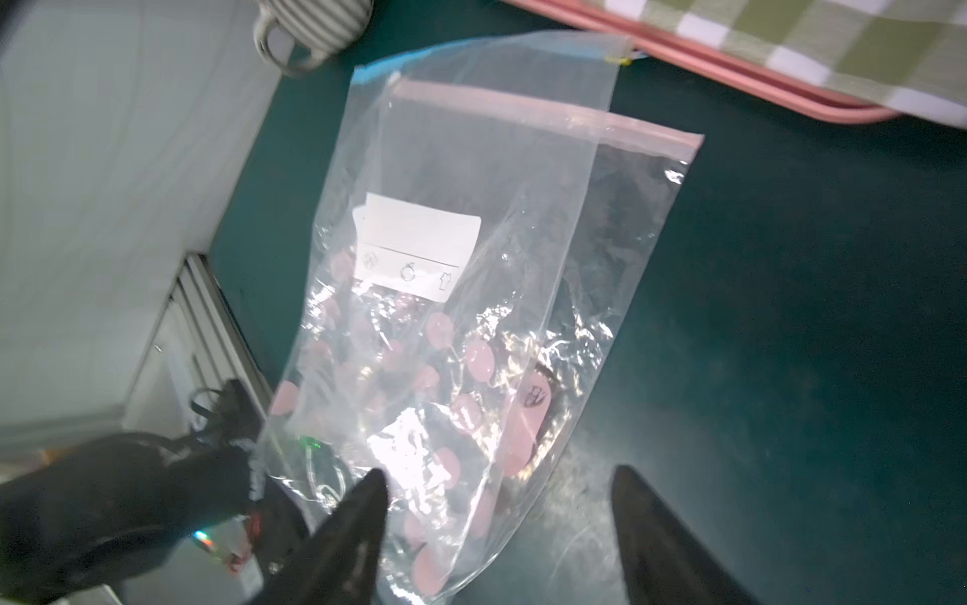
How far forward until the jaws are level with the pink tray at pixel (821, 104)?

114 mm from the fingertips.

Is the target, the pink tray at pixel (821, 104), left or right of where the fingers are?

The answer is right.

